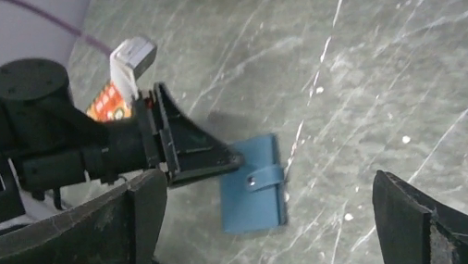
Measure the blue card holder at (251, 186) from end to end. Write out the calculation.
Physical size ≈ 10.3 cm
Opposite edges: (250, 139), (254, 230)
Size in pixels = √((254 − 250)² + (230 − 139)²) = 91 px
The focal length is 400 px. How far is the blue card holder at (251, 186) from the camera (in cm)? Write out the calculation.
Depth = focal length × physical size ÷ size in pixels = 400 × 10.3 ÷ 91 = 45.3 cm
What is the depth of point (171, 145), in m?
0.388
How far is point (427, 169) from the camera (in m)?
0.373
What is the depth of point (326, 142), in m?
0.431
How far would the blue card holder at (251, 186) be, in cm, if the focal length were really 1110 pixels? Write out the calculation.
Depth = focal length × physical size ÷ size in pixels = 1110 × 10.3 ÷ 91 = 125.6 cm
